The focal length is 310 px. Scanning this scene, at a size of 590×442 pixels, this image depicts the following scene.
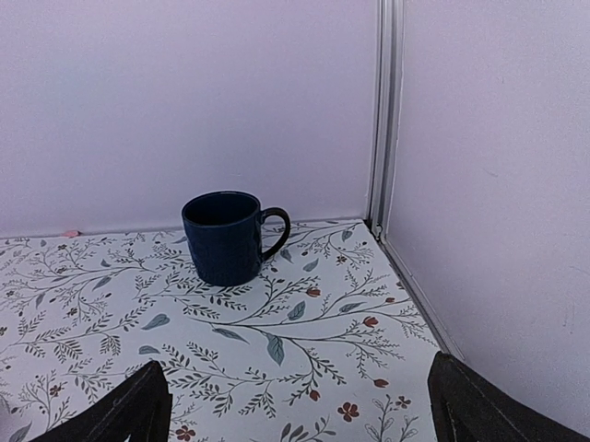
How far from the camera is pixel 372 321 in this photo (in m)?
0.299

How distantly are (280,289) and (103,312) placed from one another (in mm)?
208

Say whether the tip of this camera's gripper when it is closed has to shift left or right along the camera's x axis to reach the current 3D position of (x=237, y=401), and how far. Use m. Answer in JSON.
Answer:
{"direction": "left", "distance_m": 0.048}

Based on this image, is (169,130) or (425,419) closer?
(425,419)

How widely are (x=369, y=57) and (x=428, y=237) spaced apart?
0.908ft

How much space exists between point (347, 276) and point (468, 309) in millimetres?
148

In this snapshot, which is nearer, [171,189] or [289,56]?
[289,56]

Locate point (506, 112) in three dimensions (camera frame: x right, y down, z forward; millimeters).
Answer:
(183, -92, 220)

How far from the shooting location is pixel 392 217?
0.504 m

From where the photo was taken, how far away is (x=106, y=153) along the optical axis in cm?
43.4

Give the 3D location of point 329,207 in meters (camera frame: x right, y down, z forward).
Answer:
(0.057, -0.019, 0.531)

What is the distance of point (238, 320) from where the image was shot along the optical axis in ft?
0.997

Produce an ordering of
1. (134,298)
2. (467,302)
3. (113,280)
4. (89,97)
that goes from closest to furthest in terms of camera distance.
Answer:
(467,302), (134,298), (113,280), (89,97)

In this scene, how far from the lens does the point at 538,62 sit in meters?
0.170

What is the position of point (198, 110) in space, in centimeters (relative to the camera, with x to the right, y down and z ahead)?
(-14.3, -16.0, 42.9)

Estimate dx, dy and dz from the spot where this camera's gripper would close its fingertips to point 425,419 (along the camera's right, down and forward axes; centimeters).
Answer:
(10.0, 10.5, 10.4)

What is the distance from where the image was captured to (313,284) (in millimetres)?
354

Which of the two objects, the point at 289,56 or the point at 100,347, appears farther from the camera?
the point at 289,56

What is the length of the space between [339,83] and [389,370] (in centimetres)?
38.8

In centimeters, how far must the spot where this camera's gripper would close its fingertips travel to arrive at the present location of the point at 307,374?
17.3

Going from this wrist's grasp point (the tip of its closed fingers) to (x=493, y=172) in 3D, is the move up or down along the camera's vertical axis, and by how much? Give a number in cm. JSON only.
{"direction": "up", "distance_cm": 9.5}

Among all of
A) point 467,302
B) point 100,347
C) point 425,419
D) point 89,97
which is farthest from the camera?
point 89,97

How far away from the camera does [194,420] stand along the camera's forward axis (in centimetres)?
20.2

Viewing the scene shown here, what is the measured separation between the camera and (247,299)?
332 millimetres

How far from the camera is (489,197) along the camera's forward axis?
26.0 centimetres

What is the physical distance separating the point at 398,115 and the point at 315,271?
26.5 centimetres

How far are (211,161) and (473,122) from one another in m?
0.365
